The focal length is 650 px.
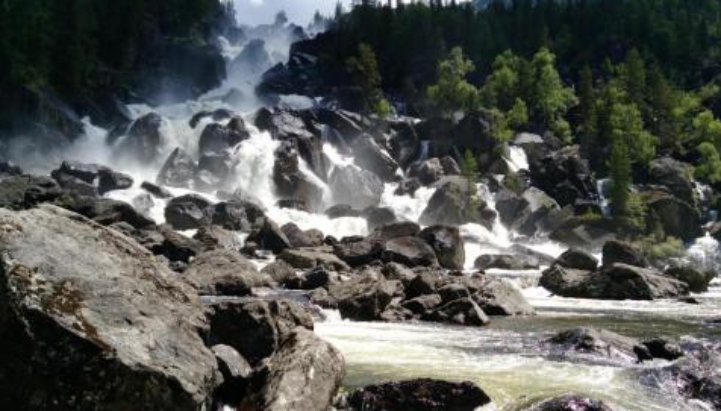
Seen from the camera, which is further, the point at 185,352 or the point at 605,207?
the point at 605,207

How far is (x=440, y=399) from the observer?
11.2 meters

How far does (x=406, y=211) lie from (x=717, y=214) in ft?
117

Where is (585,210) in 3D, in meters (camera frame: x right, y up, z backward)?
(25.35, -0.53, -75.15)

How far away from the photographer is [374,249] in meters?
40.7

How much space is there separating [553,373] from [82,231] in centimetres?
1009

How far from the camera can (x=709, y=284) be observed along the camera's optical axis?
47.4 m

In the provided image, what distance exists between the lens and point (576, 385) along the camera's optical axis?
13.2 metres

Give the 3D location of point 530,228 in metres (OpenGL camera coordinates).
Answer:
(17.85, -2.40, -69.57)

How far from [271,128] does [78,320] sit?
69923mm

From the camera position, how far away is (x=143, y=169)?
73.0 metres

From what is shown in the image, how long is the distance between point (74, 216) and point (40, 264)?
2.01 metres

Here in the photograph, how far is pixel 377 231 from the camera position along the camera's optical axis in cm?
4688

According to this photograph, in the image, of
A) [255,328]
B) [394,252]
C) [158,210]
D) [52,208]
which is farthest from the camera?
[158,210]

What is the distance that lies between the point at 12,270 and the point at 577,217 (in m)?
65.5

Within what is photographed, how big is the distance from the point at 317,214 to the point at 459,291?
1559 inches

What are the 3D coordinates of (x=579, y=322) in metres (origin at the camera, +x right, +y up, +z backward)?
(8.20, -4.39, -24.86)

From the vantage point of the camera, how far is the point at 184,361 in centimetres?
936

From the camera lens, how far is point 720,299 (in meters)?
37.0

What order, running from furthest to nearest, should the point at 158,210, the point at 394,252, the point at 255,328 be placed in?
the point at 158,210
the point at 394,252
the point at 255,328

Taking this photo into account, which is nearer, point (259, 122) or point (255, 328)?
point (255, 328)

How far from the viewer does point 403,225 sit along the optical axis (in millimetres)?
46597

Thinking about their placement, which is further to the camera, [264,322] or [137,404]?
[264,322]
